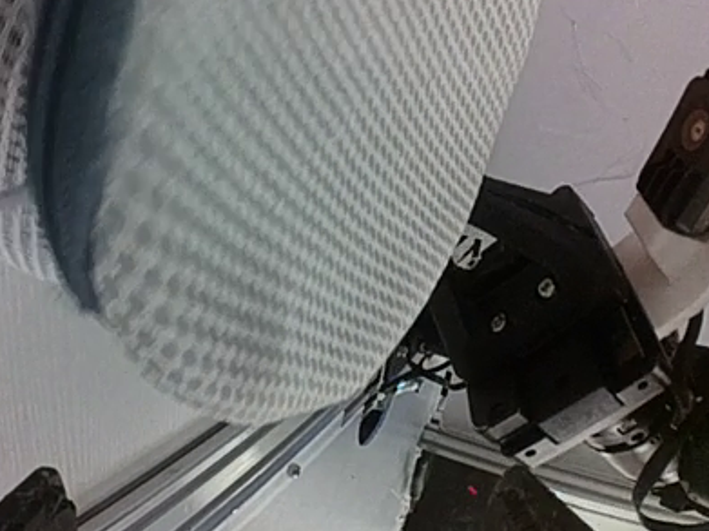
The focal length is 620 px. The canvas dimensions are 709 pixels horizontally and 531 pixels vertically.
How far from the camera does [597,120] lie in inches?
28.69

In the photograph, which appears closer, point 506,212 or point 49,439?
point 506,212

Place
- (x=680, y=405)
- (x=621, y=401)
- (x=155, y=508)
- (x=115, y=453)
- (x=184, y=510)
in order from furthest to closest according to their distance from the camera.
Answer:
(x=184, y=510) > (x=155, y=508) > (x=115, y=453) > (x=680, y=405) > (x=621, y=401)

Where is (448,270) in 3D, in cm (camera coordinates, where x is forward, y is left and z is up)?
(21.5, -3.3, -0.2)

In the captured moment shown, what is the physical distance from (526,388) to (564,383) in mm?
13

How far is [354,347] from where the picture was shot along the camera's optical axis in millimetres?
136

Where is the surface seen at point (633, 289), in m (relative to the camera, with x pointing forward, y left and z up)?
(0.210, -0.101, -0.011)

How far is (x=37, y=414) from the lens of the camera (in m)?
0.22

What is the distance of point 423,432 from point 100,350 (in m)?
0.73

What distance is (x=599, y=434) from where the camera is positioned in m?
0.24

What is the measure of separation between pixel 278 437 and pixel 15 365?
23.9 centimetres

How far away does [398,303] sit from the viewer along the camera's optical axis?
5.71 inches

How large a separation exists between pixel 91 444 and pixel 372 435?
1.361ft

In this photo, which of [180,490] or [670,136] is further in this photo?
[180,490]

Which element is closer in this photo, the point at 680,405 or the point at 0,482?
the point at 0,482

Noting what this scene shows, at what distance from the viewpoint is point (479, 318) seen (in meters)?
0.21

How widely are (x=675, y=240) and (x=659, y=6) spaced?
621mm

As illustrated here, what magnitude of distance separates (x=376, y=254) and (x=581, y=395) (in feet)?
0.35

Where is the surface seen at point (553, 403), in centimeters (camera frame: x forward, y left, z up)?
(19.7, -6.7, -4.7)

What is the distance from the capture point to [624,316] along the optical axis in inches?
7.82

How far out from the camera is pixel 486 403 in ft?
0.68

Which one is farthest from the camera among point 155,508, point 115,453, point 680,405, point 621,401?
point 155,508

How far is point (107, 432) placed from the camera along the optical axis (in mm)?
265
